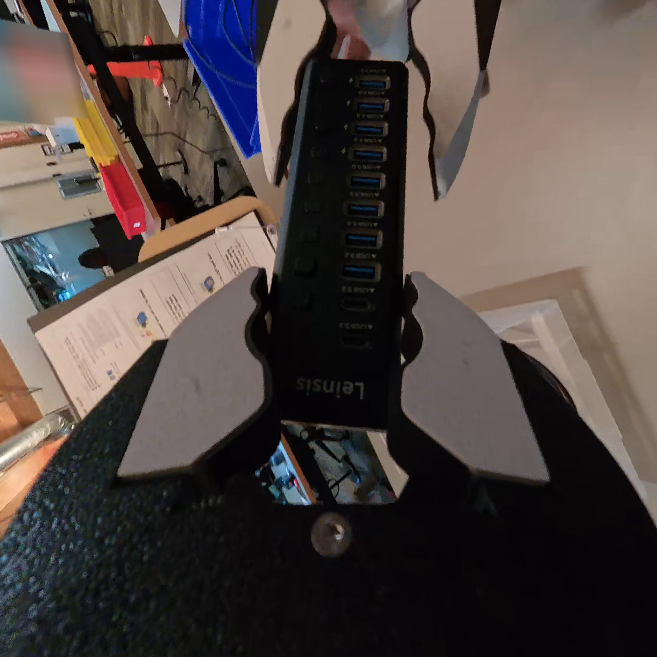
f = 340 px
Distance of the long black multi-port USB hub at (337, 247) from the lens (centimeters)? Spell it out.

Thirteen centimetres.

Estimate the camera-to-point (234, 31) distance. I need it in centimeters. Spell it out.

Forty-nine centimetres.

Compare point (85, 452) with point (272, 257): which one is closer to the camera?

Point (85, 452).

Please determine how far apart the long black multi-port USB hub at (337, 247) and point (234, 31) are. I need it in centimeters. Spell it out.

Fifty-nine centimetres.

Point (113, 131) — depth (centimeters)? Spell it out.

One hundred fifty-six centimetres.

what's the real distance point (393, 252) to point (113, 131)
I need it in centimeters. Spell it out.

One hundred ninety-nine centimetres.

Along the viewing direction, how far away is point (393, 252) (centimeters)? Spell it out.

Thirteen centimetres.

